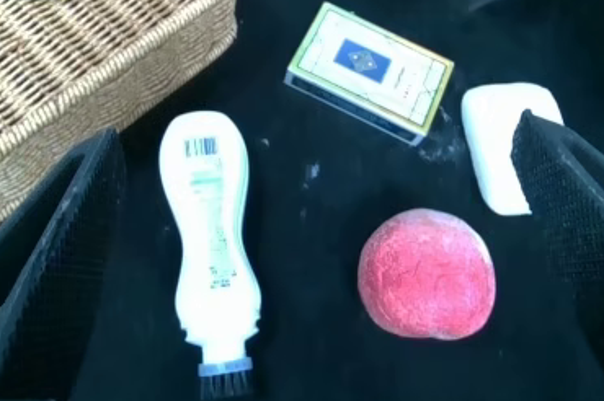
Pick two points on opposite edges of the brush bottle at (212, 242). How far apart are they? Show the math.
Actual span ≈ 13.7 cm
Opposite edges: (198, 111), (227, 373)
Apparent span = √((227 − 198)² + (373 − 111)²) = 264 px
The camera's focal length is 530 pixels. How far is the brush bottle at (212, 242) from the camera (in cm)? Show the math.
Depth = focal length × actual span ÷ apparent span = 530 × 13.7 ÷ 264 = 27.5 cm
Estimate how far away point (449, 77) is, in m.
0.369
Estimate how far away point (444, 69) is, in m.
0.349
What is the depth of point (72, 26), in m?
0.335
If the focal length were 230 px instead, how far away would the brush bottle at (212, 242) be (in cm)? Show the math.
Depth = focal length × actual span ÷ apparent span = 230 × 13.7 ÷ 264 = 11.9 cm
